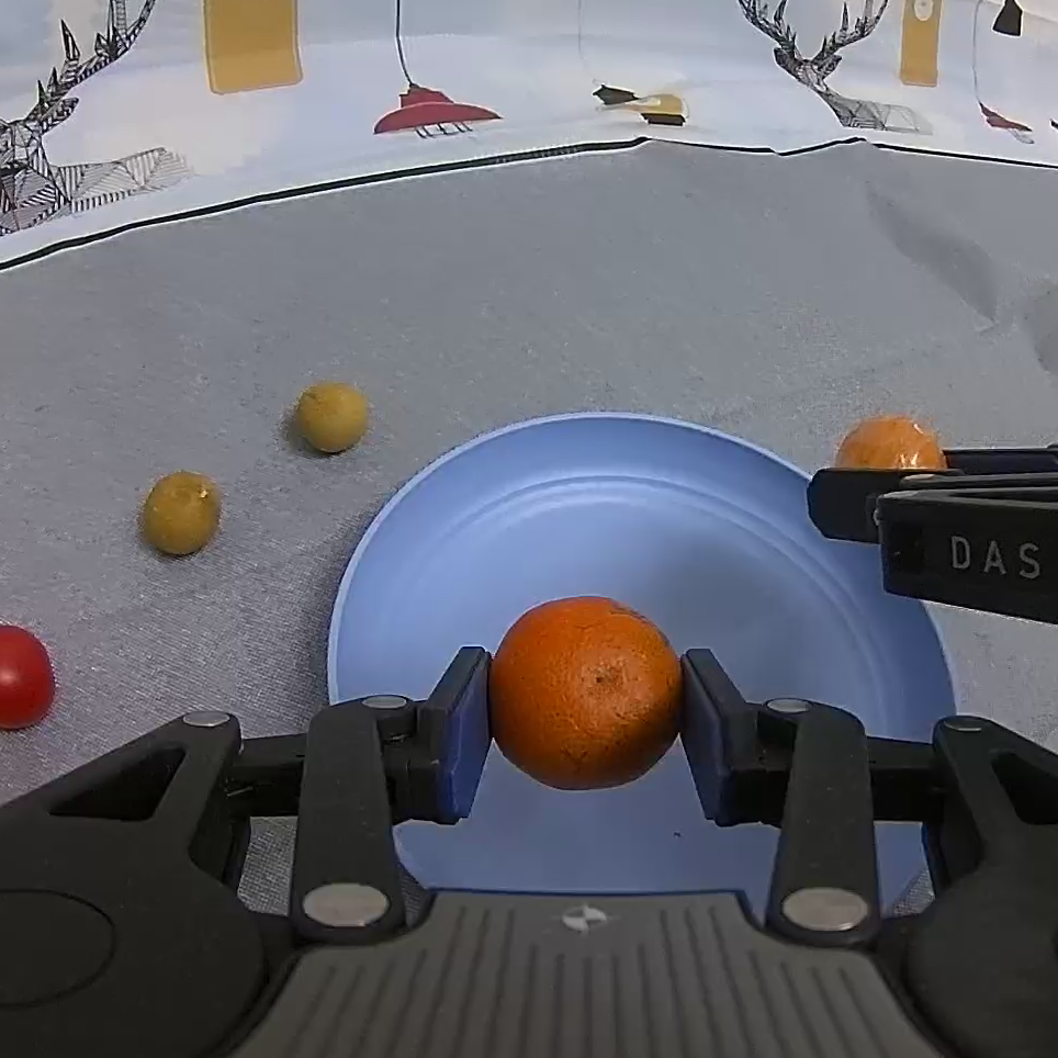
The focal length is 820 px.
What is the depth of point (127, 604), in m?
0.24
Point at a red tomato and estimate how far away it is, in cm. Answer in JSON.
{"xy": [6, 679], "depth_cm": 18.6}
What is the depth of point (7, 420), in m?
0.27
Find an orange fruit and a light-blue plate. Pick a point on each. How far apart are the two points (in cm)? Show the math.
Orange fruit: pixel (585, 679), depth ≈ 13.3 cm
Light-blue plate: pixel (682, 521), depth ≈ 30.0 cm
Offset across the image ≈ 3.8 cm
Depth offset = 30.0 - 13.3 = 16.7 cm
Straight-line distance = √(offset across the image² + depth offset²) = √(3.8² + 16.7²) = 17.1 cm
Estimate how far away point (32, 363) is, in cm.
28.5
